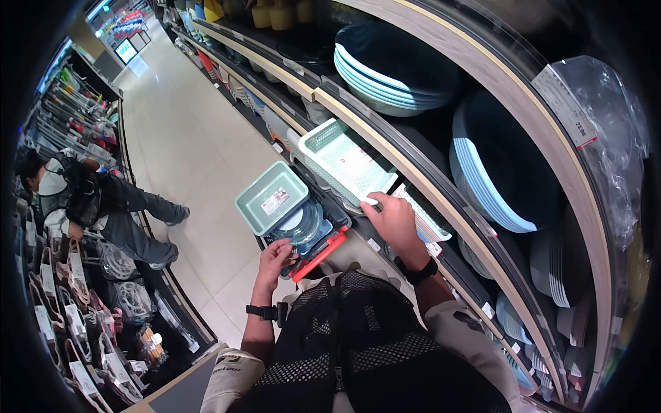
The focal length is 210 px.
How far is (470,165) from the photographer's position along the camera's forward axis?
0.288 metres

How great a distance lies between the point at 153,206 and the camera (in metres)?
1.147

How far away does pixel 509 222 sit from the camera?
0.888 feet

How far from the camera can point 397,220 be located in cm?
38.8

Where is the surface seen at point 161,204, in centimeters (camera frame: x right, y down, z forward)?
(-129.4, -0.9, 118.7)

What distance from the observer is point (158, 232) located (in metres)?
1.449

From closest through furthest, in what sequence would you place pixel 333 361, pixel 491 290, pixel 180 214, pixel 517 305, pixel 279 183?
pixel 333 361
pixel 517 305
pixel 491 290
pixel 279 183
pixel 180 214

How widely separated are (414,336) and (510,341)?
95.5cm

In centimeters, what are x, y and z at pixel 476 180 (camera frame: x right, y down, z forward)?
(22.7, -4.1, 28.4)

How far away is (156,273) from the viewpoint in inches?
46.36

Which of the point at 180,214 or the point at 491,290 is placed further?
the point at 180,214

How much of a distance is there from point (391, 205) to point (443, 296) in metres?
0.224

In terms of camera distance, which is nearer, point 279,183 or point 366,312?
point 366,312

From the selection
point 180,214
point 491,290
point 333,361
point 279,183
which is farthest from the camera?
point 180,214

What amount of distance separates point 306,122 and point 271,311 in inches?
27.59

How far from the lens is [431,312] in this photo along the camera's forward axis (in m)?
0.338

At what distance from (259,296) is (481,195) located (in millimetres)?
518

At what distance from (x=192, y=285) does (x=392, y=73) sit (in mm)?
1906

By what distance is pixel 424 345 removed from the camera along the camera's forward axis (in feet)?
0.773

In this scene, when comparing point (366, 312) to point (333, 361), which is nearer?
point (333, 361)

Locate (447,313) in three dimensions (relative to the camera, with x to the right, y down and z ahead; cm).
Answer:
(19.8, 18.9, 30.0)

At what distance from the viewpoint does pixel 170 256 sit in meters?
1.315

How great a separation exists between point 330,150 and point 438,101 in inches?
12.83
